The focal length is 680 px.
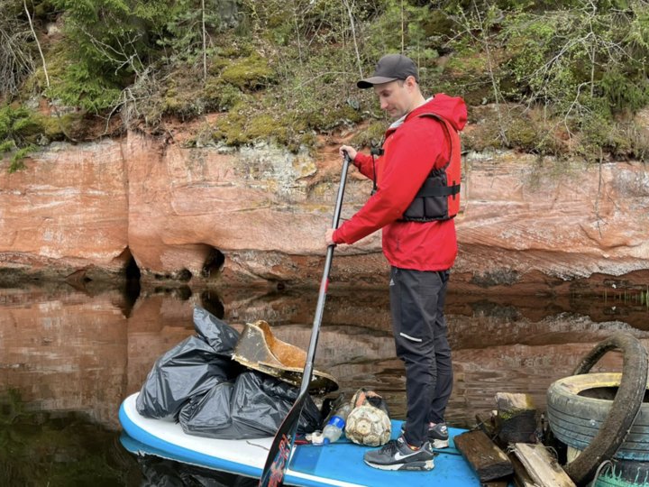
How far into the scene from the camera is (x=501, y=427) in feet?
12.7

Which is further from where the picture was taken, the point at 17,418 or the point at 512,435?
the point at 17,418

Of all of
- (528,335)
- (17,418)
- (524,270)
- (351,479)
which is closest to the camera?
(351,479)

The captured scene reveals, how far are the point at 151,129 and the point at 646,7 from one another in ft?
26.1

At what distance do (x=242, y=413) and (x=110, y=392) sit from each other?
6.28 ft

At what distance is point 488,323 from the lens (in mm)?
8411

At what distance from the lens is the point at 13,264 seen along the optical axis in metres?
12.9

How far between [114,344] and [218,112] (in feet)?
17.2

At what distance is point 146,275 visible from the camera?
39.8ft

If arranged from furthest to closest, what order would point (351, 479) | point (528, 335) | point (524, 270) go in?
point (524, 270) > point (528, 335) > point (351, 479)

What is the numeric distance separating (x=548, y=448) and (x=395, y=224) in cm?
153

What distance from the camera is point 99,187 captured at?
12.5m

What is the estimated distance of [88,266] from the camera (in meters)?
12.6

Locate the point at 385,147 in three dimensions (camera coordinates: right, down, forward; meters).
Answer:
(0.36, -0.57, 4.02)

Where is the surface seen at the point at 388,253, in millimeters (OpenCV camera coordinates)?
(378, 62, 4017)

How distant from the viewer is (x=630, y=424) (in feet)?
10.6

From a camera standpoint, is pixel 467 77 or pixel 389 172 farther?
pixel 467 77

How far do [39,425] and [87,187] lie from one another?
26.9ft

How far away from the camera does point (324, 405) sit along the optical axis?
188 inches

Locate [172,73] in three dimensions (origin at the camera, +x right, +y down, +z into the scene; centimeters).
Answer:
(-272, -304, 1217)

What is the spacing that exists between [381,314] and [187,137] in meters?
4.64

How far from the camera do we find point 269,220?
1075 centimetres

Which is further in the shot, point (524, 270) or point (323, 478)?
point (524, 270)
